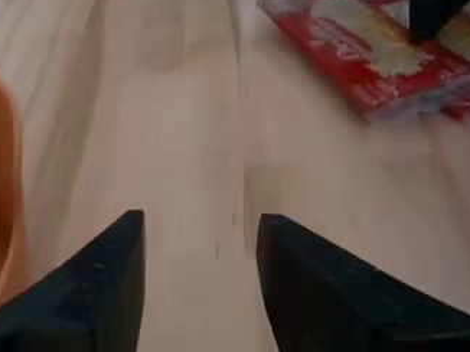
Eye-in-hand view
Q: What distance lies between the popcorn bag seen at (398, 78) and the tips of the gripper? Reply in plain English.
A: Distance from the fingertips to the popcorn bag seen at (398, 78): 0.301m.
